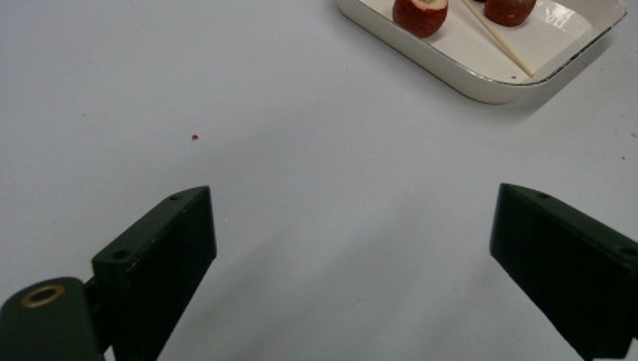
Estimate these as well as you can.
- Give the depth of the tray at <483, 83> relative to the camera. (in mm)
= 161
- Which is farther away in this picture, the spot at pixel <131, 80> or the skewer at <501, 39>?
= skewer at <501, 39>
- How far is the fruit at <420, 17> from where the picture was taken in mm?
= 187
